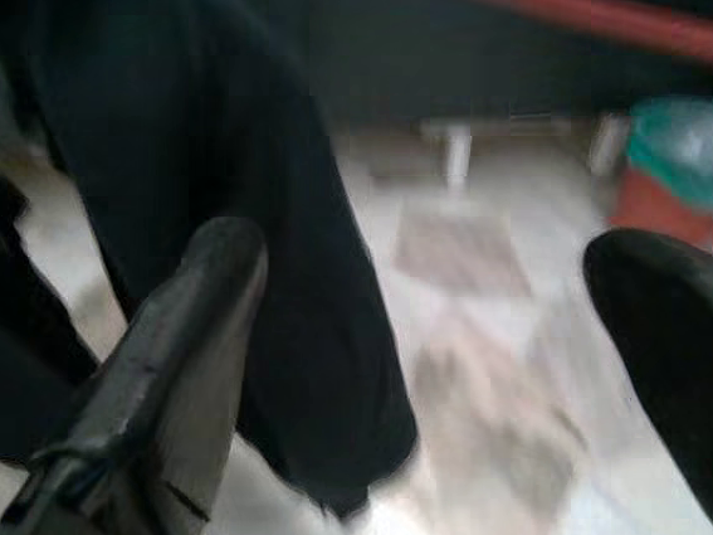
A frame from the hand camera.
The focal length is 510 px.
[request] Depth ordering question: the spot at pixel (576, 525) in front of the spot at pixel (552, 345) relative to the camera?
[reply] yes
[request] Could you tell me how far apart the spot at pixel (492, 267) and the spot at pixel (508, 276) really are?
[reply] 3.9 cm
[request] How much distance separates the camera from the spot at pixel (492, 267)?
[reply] 103.6 cm
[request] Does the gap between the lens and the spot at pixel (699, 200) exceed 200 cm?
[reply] no
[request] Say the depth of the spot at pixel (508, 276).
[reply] 101.5 cm
